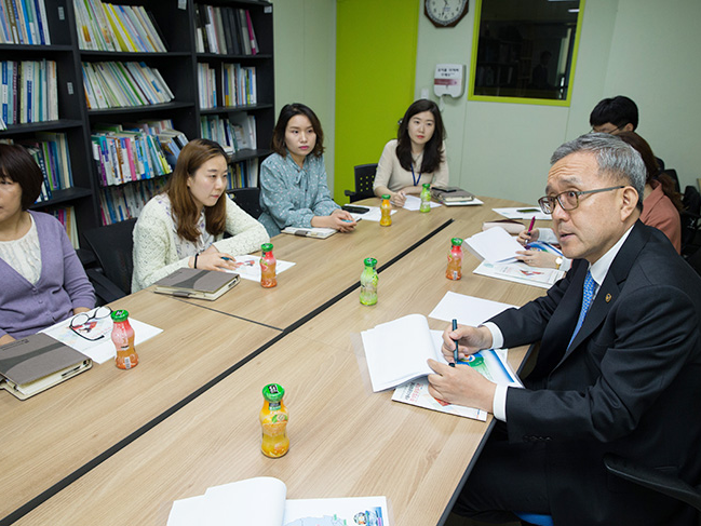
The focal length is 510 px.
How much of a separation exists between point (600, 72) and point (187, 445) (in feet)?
15.5

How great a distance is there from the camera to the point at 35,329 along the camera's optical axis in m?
2.02

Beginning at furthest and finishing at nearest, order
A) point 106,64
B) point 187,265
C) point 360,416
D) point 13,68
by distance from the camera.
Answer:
point 106,64
point 13,68
point 187,265
point 360,416

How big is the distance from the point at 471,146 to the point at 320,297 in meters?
3.75

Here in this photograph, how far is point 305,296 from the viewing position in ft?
6.86

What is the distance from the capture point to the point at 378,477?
3.77 feet

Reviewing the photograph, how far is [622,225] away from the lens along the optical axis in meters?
1.40

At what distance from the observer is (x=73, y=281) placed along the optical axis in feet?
7.17

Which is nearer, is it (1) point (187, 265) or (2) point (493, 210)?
(1) point (187, 265)

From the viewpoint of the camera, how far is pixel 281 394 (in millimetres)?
1175

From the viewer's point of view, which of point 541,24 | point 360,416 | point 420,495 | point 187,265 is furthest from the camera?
point 541,24

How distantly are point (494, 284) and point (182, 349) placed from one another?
4.47 ft

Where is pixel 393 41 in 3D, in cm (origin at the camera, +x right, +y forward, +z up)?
(45, 533, 232)

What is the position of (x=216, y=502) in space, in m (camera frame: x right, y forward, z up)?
(-0.27, 1.02, -0.49)

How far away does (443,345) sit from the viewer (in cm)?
163

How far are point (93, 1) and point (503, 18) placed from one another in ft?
11.7

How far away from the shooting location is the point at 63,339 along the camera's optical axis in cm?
168

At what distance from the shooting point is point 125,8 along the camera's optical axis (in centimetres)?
338

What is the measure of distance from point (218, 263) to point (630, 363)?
66.3 inches

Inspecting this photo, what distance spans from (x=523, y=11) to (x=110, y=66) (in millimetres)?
3660

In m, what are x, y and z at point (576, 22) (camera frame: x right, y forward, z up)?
(2.02, 4.59, 2.15)

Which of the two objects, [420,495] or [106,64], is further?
[106,64]

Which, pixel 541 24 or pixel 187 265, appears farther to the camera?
pixel 541 24
